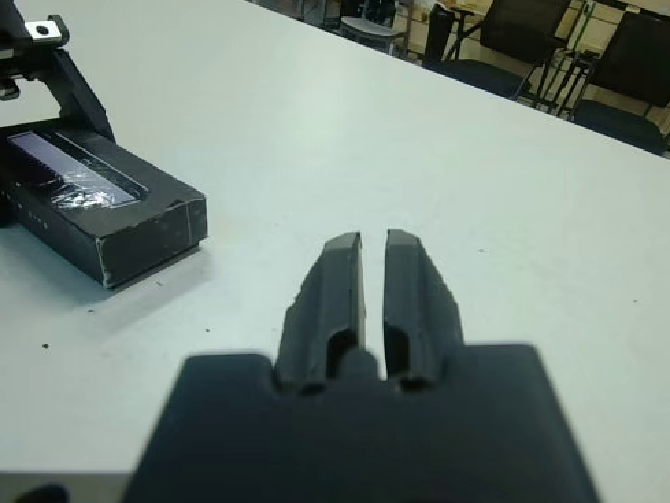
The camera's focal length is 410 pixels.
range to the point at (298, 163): 31cm.
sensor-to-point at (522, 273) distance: 25cm.
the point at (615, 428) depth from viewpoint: 17cm.
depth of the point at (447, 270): 24cm.
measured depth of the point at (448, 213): 29cm.
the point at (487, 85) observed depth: 209cm.
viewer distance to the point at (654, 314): 23cm.
